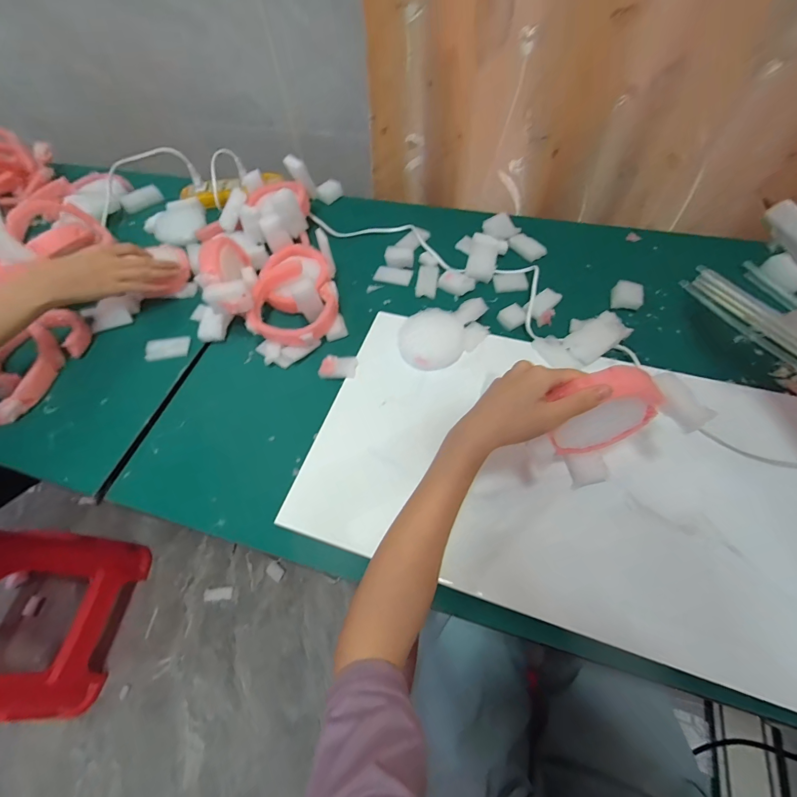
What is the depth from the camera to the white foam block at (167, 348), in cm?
50.5
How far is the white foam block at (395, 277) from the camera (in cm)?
55.6
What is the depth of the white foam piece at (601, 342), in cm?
45.7
